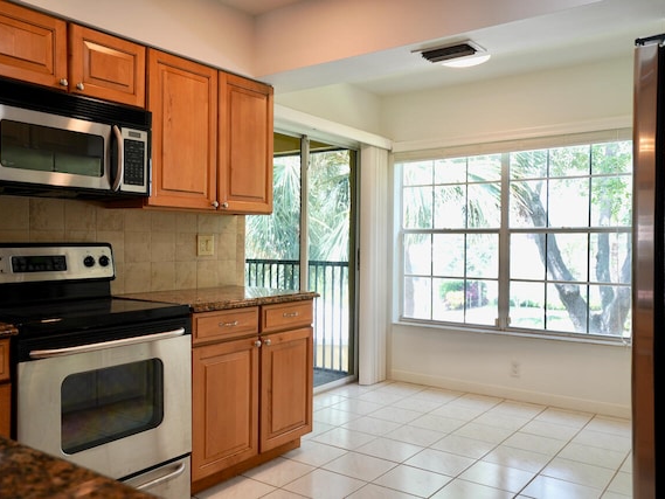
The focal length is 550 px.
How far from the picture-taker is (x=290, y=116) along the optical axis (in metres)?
3.81

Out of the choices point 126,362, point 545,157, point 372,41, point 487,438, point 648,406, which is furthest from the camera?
point 545,157

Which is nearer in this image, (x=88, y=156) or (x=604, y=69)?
(x=88, y=156)

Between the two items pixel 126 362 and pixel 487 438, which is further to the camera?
pixel 487 438

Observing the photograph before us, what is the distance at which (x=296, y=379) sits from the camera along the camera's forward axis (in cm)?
305

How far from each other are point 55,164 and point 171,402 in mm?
1089

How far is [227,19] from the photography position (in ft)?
9.85

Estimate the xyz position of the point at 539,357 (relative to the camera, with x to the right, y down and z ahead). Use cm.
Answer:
(154, 80, 413)

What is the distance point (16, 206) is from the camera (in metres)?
2.40

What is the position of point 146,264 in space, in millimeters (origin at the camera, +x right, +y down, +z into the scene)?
(-989, 81, 2942)

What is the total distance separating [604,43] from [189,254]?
9.50 ft

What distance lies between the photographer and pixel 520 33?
8.05ft

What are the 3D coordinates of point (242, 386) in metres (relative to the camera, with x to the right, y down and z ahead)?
(-0.44, 0.67, 2.72)

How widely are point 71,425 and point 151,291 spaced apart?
3.38 feet

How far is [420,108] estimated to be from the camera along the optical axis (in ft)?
15.4

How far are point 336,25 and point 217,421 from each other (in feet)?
6.73

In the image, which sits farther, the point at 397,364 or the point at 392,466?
the point at 397,364

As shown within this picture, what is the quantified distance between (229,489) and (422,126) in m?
3.25

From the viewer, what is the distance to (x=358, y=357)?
4.77 metres

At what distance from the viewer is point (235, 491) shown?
8.51 feet

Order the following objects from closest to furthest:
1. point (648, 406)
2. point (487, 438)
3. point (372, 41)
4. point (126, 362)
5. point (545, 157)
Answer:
1. point (648, 406)
2. point (126, 362)
3. point (372, 41)
4. point (487, 438)
5. point (545, 157)

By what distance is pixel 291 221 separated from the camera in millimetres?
4190

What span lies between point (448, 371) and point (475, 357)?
27cm
